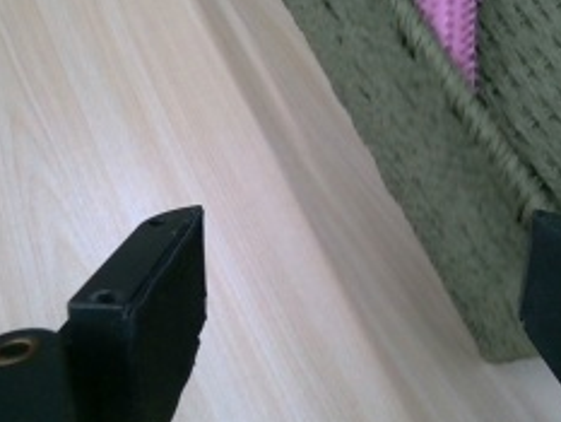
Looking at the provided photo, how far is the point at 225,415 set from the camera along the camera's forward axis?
0.233 metres

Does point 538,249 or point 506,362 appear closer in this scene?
point 538,249

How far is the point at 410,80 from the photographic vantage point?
154 mm

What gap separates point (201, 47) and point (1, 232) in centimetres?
14.4

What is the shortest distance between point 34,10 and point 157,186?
0.482ft

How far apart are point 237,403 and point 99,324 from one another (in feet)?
0.584

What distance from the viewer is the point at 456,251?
0.188m

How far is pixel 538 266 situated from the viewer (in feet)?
0.301

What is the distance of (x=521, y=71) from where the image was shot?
247 millimetres

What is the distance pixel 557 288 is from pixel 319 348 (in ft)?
0.517

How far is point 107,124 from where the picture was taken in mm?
289

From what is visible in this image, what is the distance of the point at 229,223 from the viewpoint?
25.8cm

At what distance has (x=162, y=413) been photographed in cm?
8.1

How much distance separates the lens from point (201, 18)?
297mm

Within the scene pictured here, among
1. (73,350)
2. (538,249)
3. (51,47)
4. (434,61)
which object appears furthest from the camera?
(51,47)

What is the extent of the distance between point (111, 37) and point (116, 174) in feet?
0.283

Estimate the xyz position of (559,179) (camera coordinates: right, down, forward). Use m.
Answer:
(0.127, -0.014, 0.230)

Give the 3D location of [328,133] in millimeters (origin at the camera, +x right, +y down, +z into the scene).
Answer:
(24, -39, 261)

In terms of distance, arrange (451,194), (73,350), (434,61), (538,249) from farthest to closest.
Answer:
1. (451,194)
2. (434,61)
3. (538,249)
4. (73,350)

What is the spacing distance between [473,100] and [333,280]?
0.132 m

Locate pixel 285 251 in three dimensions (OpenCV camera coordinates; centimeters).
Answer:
(0.3, 1.9, 24.9)

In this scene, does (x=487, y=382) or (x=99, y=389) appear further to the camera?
(x=487, y=382)
